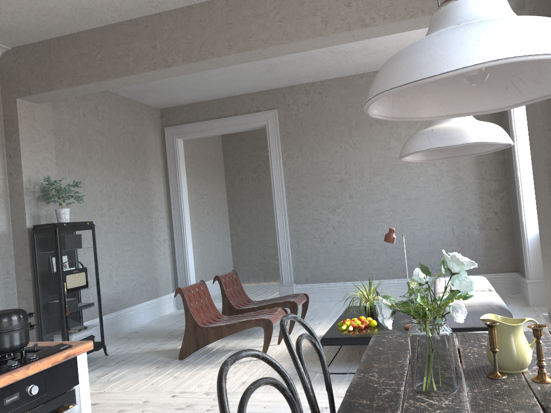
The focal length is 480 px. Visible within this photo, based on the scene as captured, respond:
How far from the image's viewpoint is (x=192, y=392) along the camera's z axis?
3718mm

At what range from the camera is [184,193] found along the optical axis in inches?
307

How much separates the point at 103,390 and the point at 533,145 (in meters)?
4.06

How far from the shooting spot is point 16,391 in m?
1.63

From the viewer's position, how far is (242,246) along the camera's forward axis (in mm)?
9981

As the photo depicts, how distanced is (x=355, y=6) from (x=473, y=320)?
2.68 meters

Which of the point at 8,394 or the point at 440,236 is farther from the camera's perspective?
the point at 440,236

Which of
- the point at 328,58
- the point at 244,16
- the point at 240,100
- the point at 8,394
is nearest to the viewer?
the point at 8,394

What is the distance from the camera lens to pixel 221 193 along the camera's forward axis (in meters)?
9.85

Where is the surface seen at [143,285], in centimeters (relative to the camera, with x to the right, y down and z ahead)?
(-223, 115, 695)

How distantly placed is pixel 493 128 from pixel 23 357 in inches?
71.6

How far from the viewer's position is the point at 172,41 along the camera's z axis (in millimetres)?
4370

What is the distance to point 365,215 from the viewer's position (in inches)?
273

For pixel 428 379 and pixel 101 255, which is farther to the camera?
pixel 101 255

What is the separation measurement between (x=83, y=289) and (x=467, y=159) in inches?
199

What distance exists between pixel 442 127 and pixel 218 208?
8.37 metres

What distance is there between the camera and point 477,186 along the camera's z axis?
651 cm

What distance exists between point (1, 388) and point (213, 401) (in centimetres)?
213

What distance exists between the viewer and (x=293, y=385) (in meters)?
1.48

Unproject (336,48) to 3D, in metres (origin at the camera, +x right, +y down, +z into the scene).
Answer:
(0.49, -1.93, 5.81)

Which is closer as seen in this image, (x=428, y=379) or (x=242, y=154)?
(x=428, y=379)

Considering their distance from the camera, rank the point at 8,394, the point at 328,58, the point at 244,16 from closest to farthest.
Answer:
the point at 8,394
the point at 244,16
the point at 328,58

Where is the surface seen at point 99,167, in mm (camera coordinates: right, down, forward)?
(-2593, -514, 6278)
